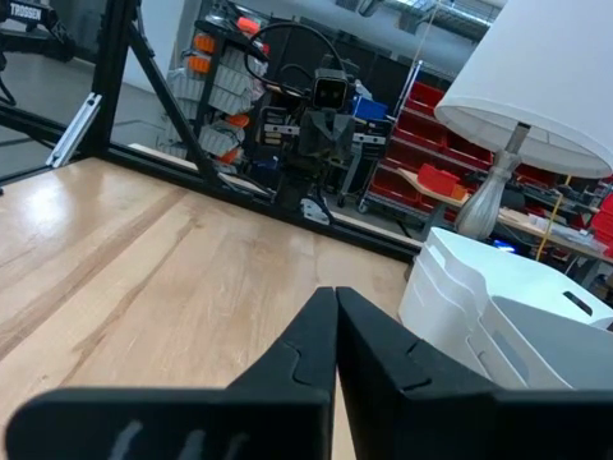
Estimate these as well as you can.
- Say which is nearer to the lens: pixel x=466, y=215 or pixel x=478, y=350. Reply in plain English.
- Out of pixel x=466, y=215 and pixel x=478, y=350, closest to the camera is pixel x=478, y=350.
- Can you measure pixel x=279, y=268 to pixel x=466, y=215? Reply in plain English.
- From pixel x=279, y=268 to pixel x=466, y=215 it is 31.1 cm.
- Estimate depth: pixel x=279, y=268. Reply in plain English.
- In camera coordinates, pixel x=279, y=268 has a depth of 56.1 cm.
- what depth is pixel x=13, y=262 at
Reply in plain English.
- As far as I can tell, pixel x=13, y=262 is 36.8 cm from the camera.
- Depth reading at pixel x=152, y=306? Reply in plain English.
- Pixel x=152, y=306 lies at roughly 38.5 cm from the camera.
